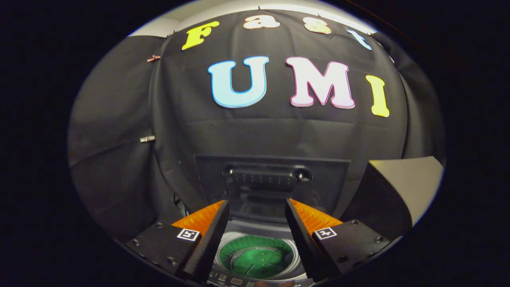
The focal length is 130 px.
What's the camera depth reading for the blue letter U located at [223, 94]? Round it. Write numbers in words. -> Twenty-three inches.
